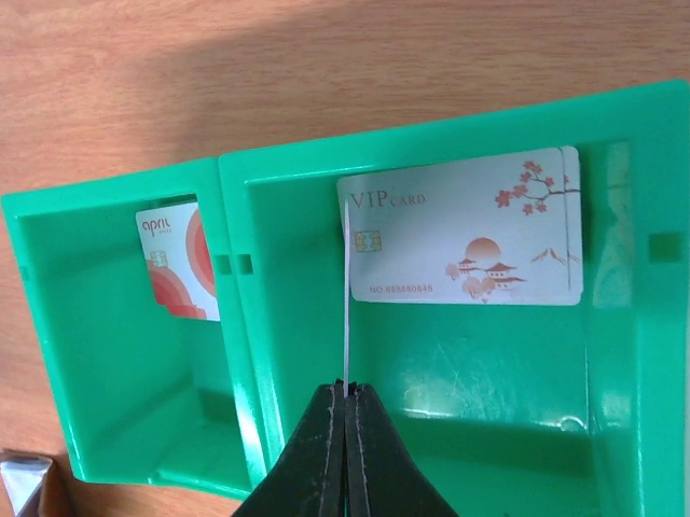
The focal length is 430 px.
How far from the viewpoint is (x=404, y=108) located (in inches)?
7.21

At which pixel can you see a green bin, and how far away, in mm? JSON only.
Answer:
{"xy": [431, 140], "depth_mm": 107}

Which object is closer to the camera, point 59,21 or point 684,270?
point 684,270

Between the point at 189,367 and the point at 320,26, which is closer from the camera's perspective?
the point at 320,26

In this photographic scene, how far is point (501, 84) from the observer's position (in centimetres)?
16.6

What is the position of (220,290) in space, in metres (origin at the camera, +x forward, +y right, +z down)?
(0.144, -0.041, 0.012)

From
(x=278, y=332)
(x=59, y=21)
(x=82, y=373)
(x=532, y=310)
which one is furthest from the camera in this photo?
(x=59, y=21)

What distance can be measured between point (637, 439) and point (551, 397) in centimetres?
8.1

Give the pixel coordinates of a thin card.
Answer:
(346,291)

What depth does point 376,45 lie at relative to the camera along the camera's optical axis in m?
0.182

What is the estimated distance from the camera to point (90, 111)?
0.257 metres

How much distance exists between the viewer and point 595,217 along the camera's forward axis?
0.145 m

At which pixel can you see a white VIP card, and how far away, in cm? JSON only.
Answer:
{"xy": [464, 231], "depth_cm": 16.2}

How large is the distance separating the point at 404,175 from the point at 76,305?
0.541ft

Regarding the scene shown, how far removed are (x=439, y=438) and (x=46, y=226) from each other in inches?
8.19

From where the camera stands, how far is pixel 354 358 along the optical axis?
21.5cm

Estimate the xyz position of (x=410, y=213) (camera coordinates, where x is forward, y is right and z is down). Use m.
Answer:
(0.168, 0.027, -0.016)

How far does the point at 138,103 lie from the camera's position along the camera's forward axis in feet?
0.789

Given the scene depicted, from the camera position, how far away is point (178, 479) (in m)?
0.228

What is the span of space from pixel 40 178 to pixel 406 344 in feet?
0.888
